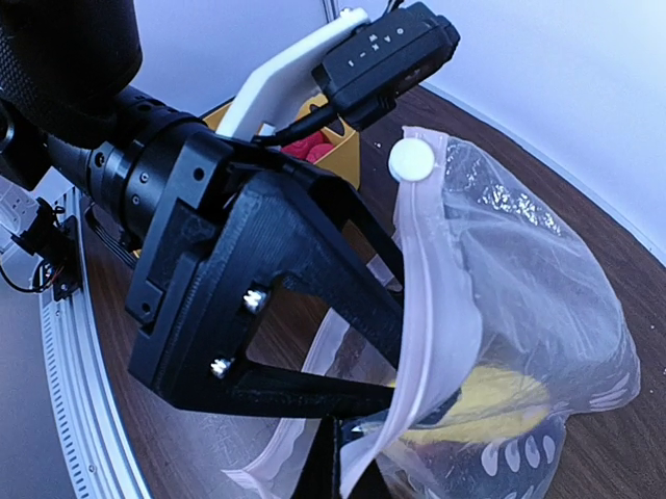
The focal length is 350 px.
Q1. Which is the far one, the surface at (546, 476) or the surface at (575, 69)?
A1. Between the surface at (546, 476) and the surface at (575, 69), the one lying at greater depth is the surface at (575, 69).

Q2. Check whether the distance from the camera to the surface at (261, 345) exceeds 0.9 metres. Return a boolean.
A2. False

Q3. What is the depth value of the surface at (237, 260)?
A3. The photo places the surface at (237, 260) at a depth of 0.071 metres.

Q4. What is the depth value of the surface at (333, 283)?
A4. The depth of the surface at (333, 283) is 0.075 metres.

